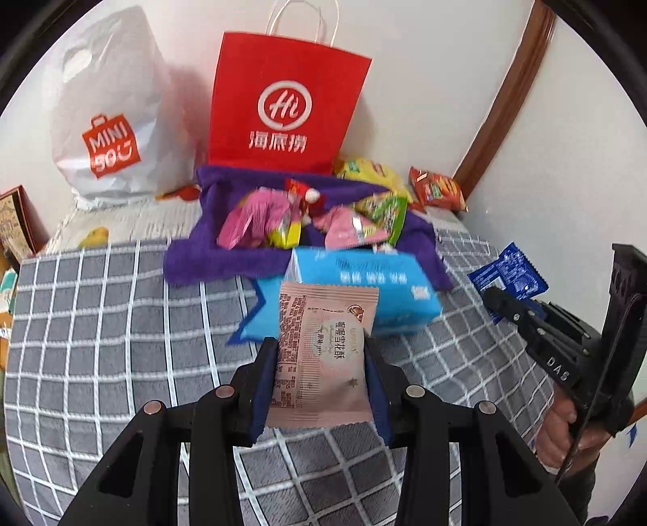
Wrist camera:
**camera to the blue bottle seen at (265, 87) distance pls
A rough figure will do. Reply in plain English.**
I don't see any blue bottle in this image.

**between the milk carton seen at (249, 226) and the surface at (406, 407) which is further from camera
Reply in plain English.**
I can't find the milk carton in this picture.

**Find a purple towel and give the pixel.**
(210, 259)

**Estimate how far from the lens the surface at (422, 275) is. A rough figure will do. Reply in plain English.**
From the look of it, the surface at (422, 275) is 27 cm from the camera.

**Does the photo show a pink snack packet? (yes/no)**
Yes

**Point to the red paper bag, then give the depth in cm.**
(283, 109), 32 cm

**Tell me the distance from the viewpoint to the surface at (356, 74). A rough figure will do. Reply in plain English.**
From the viewpoint of this photo, the surface at (356, 74) is 29 cm away.

